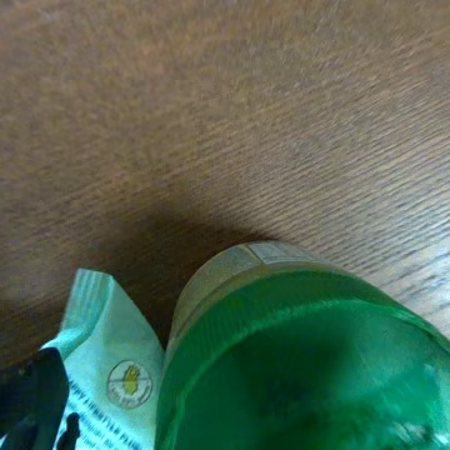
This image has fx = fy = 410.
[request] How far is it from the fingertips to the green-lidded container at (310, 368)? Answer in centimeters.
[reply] ~2.1 centimeters
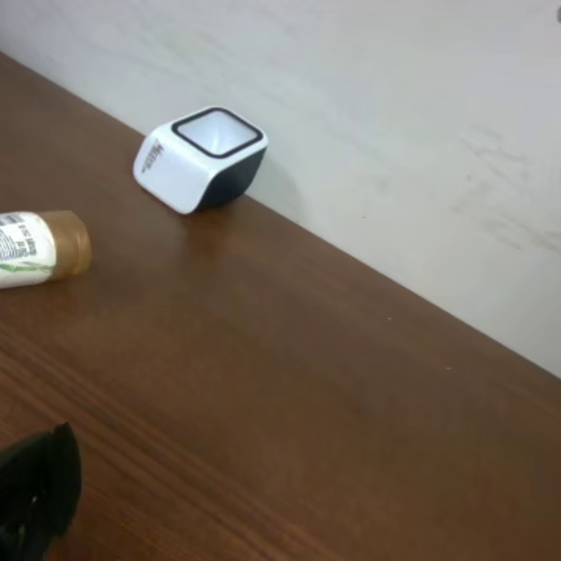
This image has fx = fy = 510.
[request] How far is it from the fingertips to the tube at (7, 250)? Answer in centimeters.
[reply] ~28.5 centimeters
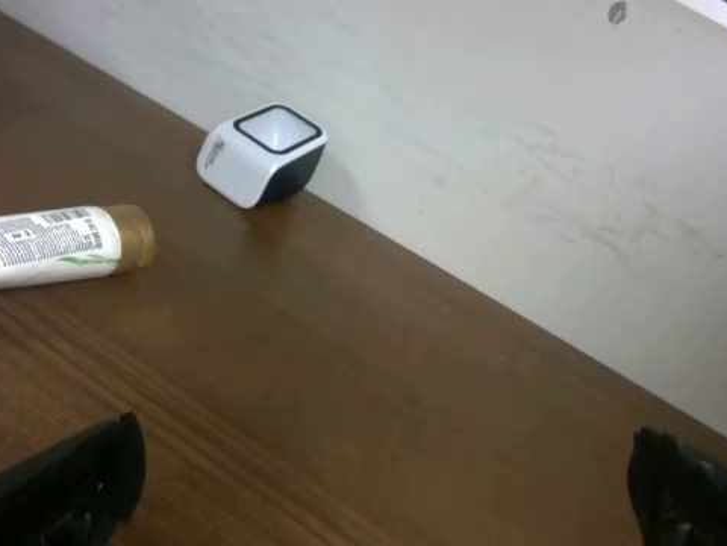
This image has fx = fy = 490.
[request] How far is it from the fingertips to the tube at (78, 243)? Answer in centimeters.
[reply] ~28.6 centimeters
